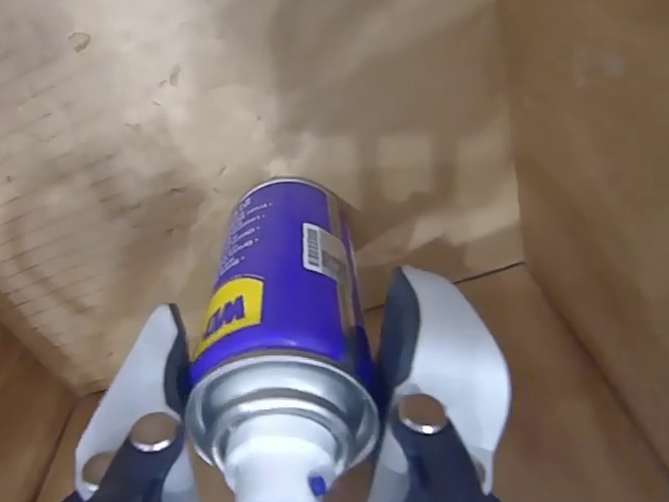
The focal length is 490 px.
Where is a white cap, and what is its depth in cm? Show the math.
Pixel: (276, 454)
Opposite edges: (222, 462), (309, 485)
Apparent span = sqrt((309 - 222)^2 + (485 - 462)^2) = 90 px
Actual span: about 1.8 cm
Distance from the camera = focal length * actual span / apparent span = 490 * 1.8 / 90 = 9.8 cm
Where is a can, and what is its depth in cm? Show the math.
Pixel: (280, 409)
Opposite edges: (190, 372), (369, 350)
Apparent span = sqrt((369 - 190)^2 + (372 - 350)^2) = 180 px
Actual span: about 3.9 cm
Distance from the camera = focal length * actual span / apparent span = 490 * 3.9 / 180 = 10.6 cm
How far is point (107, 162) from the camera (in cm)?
17.0
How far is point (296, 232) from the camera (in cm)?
14.2
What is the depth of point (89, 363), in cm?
22.4
